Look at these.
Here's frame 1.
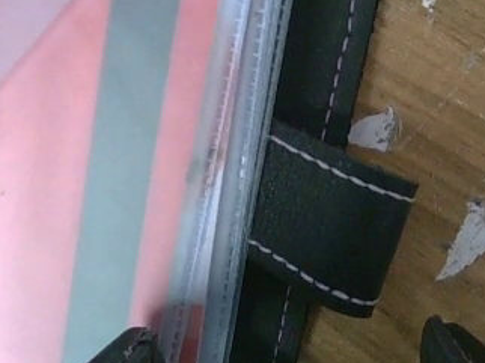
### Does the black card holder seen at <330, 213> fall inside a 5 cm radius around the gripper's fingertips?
yep

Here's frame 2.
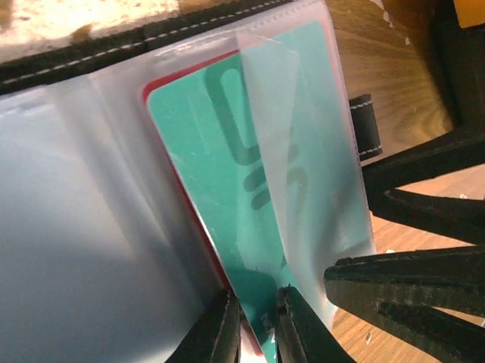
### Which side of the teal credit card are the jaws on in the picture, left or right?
right

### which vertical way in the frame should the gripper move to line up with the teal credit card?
up

